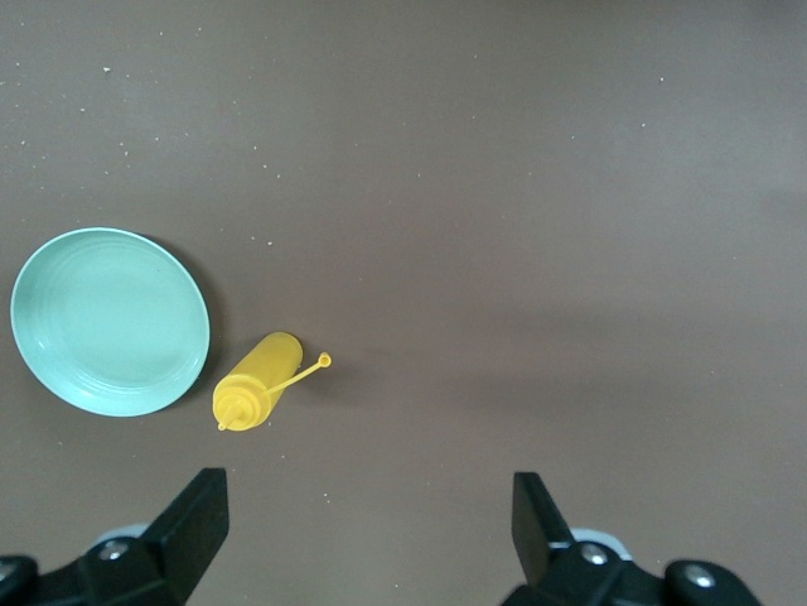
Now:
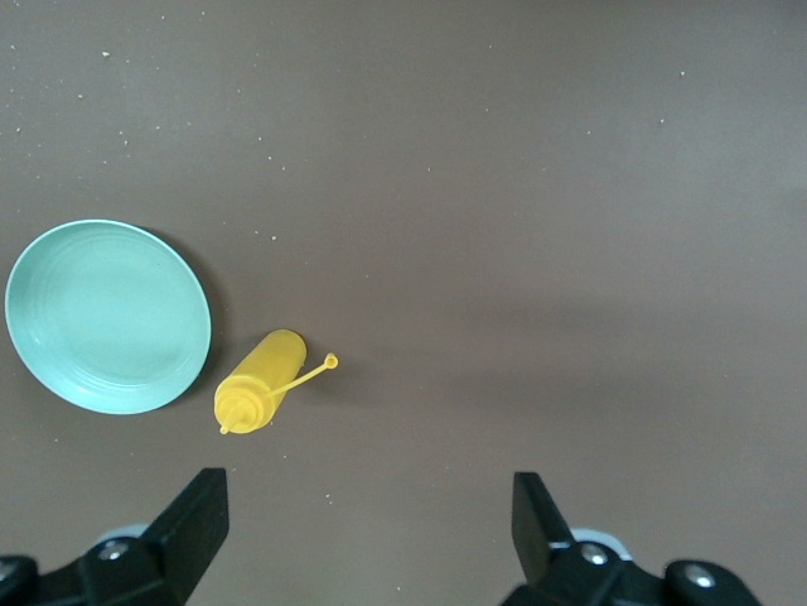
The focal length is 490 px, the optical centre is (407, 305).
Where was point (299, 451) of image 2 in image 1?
[297, 451]
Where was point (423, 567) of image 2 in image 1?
[419, 564]
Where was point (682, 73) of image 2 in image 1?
[662, 79]
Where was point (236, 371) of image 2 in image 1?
[233, 371]
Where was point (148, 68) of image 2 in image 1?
[147, 82]
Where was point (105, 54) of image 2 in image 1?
[106, 70]
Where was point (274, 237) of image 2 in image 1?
[270, 243]
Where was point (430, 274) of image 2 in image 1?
[422, 276]
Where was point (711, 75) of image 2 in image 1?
[690, 80]
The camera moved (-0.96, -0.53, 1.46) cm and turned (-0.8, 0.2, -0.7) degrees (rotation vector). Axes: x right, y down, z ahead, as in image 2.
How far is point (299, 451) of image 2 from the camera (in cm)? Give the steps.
In image 1: (297, 451)
Lens distortion: small
Without the rotation = (297, 451) rotated by (0.8, -0.2, 0.7) degrees = (294, 442)
Shift in y = 442 - 451 = -9 px, too small to triangulate
Estimated depth ≈ 53.7 cm
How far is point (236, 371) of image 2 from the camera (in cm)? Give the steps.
In image 1: (233, 371)
Lens distortion: small
Without the rotation = (233, 371) rotated by (0.8, -0.2, 0.7) degrees = (231, 362)
Shift in y = 362 - 371 = -9 px, too small to triangulate
Estimated depth ≈ 38.4 cm
